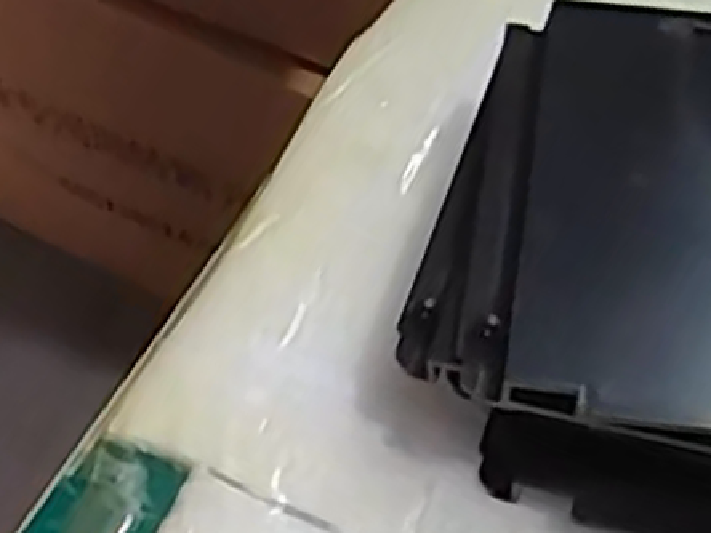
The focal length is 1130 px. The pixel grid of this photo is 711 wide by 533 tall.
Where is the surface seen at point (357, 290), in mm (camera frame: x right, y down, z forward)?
(1, 7, 340)

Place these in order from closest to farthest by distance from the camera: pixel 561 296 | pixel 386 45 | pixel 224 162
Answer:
pixel 561 296
pixel 386 45
pixel 224 162

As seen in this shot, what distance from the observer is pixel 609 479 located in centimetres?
27.8

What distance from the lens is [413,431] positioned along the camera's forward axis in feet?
1.01

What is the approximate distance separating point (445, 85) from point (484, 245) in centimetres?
11.8

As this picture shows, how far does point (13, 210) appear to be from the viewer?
125.6 cm

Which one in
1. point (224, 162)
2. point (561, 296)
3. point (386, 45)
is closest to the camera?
point (561, 296)

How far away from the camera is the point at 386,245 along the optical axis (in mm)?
348

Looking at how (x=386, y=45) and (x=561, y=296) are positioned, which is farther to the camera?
(x=386, y=45)

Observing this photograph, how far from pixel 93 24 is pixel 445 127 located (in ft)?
1.94

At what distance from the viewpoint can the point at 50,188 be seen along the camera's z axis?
3.856ft

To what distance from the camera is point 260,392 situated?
12.51 inches

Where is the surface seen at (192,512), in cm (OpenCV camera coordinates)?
(-4.3, 6.6, 30.3)

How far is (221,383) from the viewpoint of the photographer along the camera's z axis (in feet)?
1.06

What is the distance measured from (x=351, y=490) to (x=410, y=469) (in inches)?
0.66

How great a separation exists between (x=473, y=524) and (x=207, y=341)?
0.10m

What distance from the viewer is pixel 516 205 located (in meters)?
0.28

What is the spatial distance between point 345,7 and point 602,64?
1.517 ft

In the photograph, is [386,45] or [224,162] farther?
[224,162]

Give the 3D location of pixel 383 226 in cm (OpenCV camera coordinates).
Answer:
(0.9, -1.2, 35.2)

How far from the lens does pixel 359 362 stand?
318 mm

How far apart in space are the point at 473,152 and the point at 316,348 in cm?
7.3
